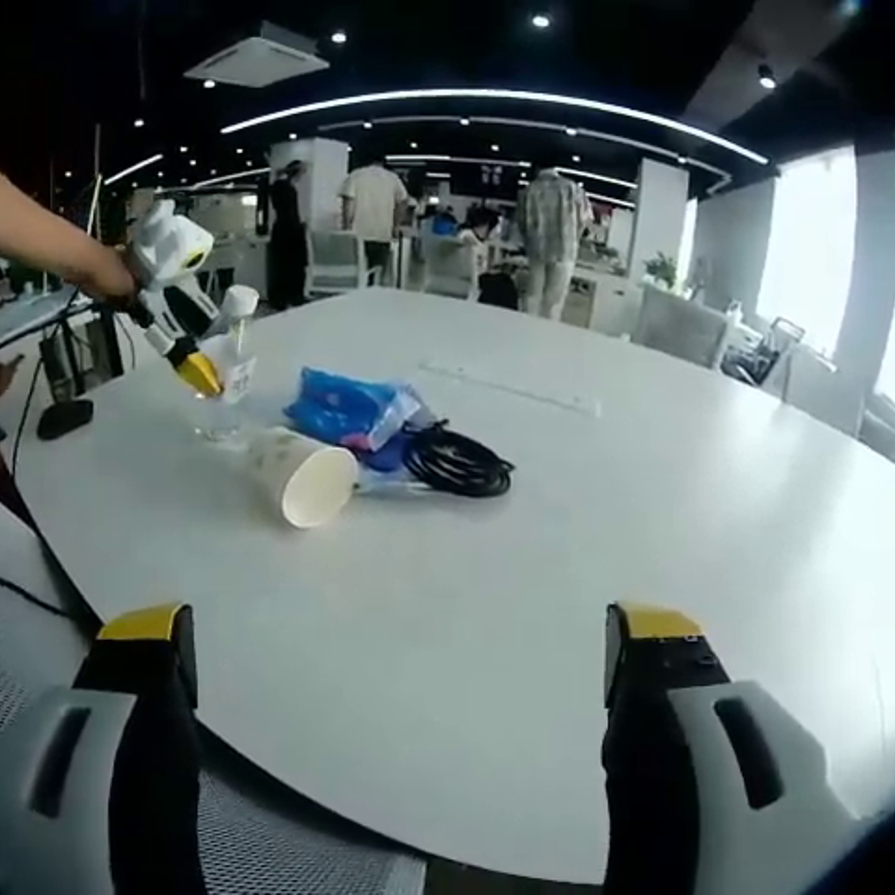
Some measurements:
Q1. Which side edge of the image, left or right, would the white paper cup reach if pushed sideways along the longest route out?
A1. right

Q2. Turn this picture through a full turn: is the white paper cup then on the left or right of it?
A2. left

